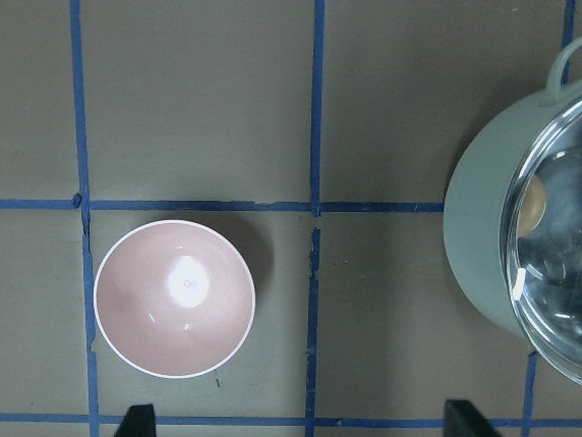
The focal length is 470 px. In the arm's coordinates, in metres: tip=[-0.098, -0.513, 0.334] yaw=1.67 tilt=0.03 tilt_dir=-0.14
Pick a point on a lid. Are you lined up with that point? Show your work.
Lid: pixel (542, 238)
Spot straight below the gripper: (273, 257)
Offset right in the image ≈ 0.255 m
Offset up in the image ≈ 0.023 m
Image right, in the arm's axes = (cos(yaw), sin(yaw)) = (cos(1.67), sin(1.67)) = (-0.099, 0.995)
Image up, in the arm's axes = (-sin(yaw), cos(yaw)) = (-0.995, -0.099)
Move = offset right × image right + offset up × image up = 0.255 × (-0.099, 0.995) + 0.023 × (-0.995, -0.099) = (-0.048, 0.251) m
Goal = tip + move = (-0.098, -0.513) + (-0.048, 0.251) = (-0.146, -0.262) m
Distance to move = √((-0.048)² + 0.251²) = 0.256 m
Lined up (within 0.02 m)? 0.256 ≥ 0.02, so no
